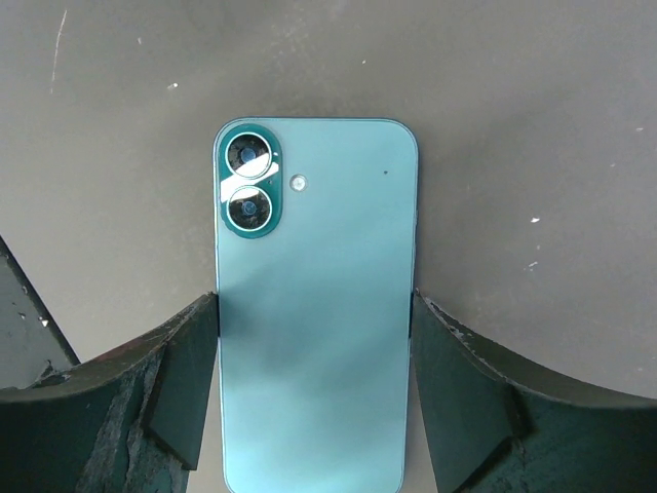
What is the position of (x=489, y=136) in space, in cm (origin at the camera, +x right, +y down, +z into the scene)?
(5.6, -4.0, 14.0)

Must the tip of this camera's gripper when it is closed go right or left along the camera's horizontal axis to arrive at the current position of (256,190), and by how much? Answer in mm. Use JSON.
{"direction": "left", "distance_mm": 22}

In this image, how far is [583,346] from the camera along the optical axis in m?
0.15

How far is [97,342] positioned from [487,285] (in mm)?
162

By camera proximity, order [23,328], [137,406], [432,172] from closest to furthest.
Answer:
1. [137,406]
2. [432,172]
3. [23,328]

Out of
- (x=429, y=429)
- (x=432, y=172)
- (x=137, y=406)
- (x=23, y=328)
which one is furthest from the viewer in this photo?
(x=23, y=328)

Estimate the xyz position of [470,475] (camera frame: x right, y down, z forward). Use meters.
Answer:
(0.031, 0.050, 0.088)

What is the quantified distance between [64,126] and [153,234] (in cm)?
5.6

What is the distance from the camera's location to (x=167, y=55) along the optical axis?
0.15m

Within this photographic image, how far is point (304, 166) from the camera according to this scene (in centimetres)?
14.2

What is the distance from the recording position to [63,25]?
15.4 centimetres

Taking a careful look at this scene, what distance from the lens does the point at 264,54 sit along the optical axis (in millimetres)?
146

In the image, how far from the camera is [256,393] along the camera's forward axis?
15.7cm

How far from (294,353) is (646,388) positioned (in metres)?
0.13

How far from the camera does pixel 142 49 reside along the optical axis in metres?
0.15

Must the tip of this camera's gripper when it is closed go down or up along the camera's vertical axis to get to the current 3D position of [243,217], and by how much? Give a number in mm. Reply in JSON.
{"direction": "up", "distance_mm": 32}

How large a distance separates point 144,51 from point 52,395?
13.5 centimetres

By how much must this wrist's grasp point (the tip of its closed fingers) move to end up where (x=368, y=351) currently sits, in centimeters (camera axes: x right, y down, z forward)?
(1.9, 1.8, 0.2)

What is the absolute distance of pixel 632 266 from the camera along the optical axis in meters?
0.14

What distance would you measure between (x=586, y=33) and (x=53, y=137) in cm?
20.0

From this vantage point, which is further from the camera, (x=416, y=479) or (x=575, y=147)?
(x=416, y=479)

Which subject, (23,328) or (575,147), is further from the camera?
(23,328)

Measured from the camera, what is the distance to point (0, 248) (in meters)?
0.17

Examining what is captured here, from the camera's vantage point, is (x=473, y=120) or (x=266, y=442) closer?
(x=473, y=120)

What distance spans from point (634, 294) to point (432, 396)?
0.09m

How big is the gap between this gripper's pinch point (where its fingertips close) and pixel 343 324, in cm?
1.2

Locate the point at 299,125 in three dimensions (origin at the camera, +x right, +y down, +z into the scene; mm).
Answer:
(-10, -43, 139)
